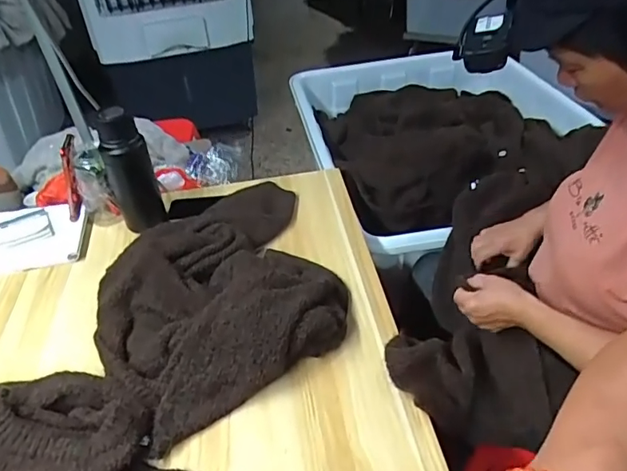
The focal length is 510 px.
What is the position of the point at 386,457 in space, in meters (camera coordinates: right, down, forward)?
(0.091, 0.275, 0.636)

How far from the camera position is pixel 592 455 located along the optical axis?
270 millimetres

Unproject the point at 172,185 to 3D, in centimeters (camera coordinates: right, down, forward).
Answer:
(-32.9, -11.8, 119.4)

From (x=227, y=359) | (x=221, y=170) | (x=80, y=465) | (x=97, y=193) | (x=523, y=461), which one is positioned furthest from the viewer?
(x=221, y=170)

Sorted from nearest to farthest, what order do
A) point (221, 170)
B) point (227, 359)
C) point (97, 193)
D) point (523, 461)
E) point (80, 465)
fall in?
1. point (80, 465)
2. point (227, 359)
3. point (523, 461)
4. point (97, 193)
5. point (221, 170)

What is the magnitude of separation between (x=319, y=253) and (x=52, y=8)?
1.660 m

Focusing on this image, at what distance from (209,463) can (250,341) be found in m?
0.157

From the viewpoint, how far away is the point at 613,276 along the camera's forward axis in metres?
0.639

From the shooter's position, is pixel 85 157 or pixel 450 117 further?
pixel 450 117

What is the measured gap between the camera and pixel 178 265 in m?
0.819

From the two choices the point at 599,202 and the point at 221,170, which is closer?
the point at 599,202

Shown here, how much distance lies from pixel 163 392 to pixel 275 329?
173 millimetres

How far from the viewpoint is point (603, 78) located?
591 millimetres

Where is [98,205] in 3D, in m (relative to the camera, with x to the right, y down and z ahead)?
(-0.426, -0.058, 1.003)

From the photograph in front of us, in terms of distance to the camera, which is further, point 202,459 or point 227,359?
point 227,359

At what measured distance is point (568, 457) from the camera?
0.908 feet

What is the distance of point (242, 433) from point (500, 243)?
55.4 centimetres

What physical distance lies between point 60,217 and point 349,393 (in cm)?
70.0

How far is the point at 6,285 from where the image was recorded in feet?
2.927

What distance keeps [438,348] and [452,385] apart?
2.08 inches

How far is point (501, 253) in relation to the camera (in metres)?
0.917

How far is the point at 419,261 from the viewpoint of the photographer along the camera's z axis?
1.053 m

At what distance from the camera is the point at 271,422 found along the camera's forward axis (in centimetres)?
65.7
